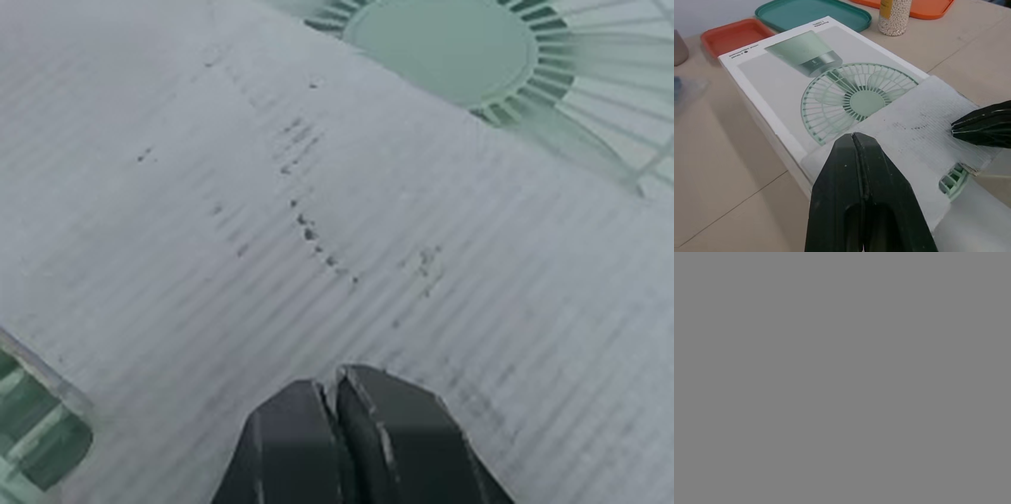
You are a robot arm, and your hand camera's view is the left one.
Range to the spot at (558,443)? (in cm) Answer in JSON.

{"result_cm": 10.2}

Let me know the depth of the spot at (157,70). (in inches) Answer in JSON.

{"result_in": 5.6}

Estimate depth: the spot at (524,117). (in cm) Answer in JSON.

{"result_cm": 14.0}

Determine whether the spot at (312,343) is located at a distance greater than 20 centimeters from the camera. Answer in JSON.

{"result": false}

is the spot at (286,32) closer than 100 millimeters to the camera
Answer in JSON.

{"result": false}

